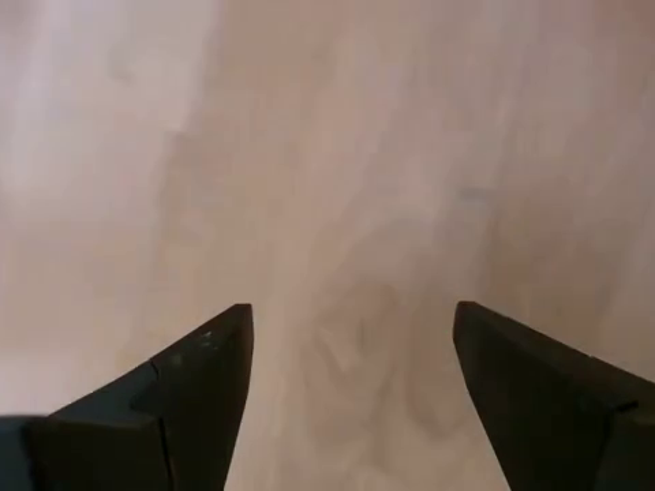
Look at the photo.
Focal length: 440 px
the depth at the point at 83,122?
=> 17.6cm
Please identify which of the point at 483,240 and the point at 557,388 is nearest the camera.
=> the point at 557,388
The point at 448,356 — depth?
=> 13.2cm
